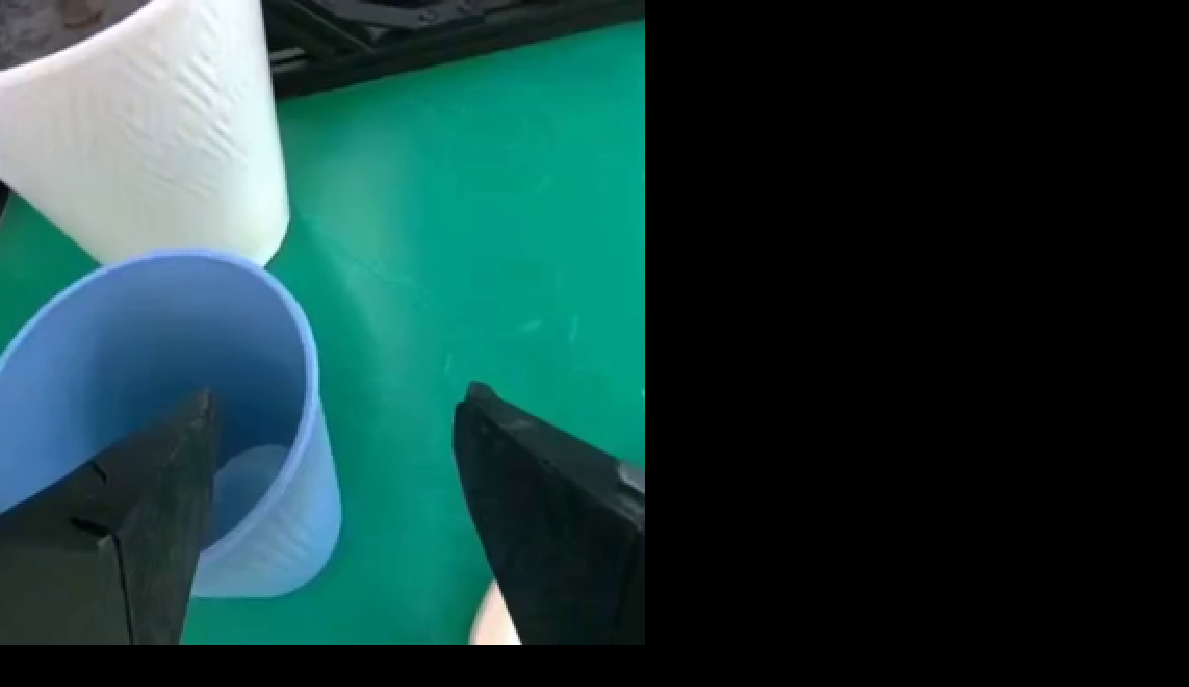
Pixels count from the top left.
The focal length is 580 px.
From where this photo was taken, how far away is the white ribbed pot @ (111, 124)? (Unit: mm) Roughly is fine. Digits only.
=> 177
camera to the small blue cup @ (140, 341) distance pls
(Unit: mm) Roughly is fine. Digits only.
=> 162
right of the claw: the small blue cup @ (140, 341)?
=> Nope.
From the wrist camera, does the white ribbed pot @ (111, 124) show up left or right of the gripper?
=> left
